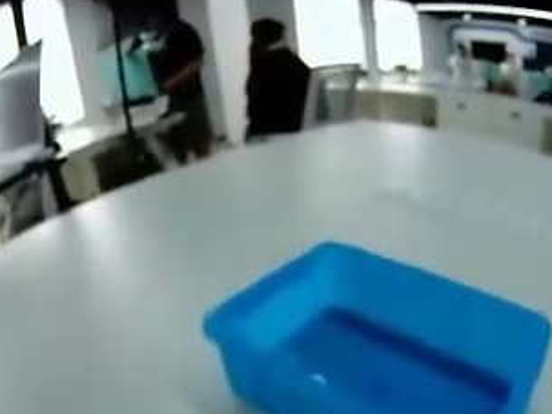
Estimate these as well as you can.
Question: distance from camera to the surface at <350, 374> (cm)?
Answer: 22.1cm

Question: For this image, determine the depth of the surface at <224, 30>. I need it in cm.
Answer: 363.7cm

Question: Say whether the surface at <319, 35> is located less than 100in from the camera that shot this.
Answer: no

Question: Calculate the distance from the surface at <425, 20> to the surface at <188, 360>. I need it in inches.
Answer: 241.1in

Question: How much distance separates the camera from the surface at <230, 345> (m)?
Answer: 0.192m

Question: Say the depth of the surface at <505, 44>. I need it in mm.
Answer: 3856mm

